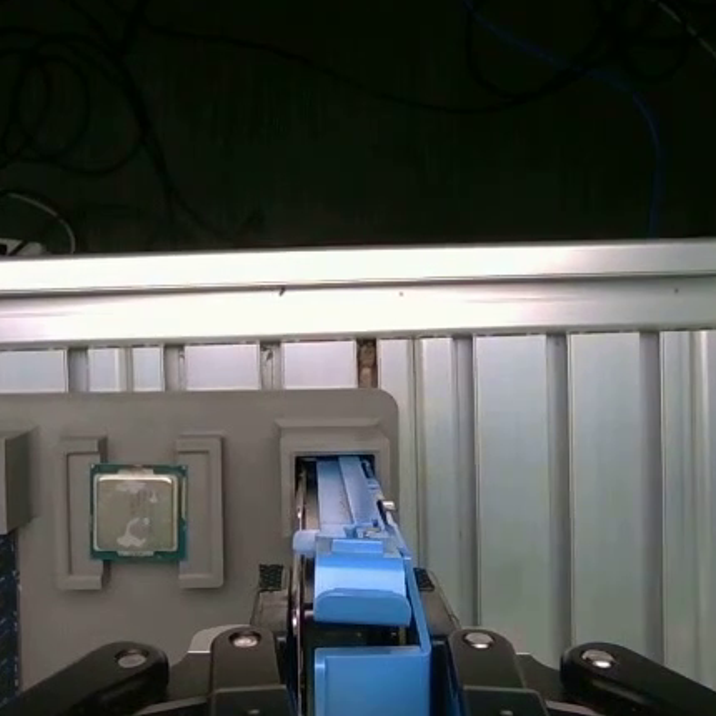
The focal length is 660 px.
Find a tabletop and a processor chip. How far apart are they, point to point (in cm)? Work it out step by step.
Tabletop: at (648, 483), depth ≈ 27.9 cm
Processor chip: at (137, 515), depth ≈ 25.3 cm
Gap across the image ≈ 21.1 cm
Depth gap = 27.9 - 25.3 = 2.6 cm
Total distance = √(gap across the image² + depth gap²) = √(21.1² + 2.6²) = 21.3 cm
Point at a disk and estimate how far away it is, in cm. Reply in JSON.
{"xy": [353, 590], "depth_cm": 12.2}
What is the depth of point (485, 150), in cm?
112.3
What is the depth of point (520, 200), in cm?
112.7
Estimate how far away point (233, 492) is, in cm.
26.3
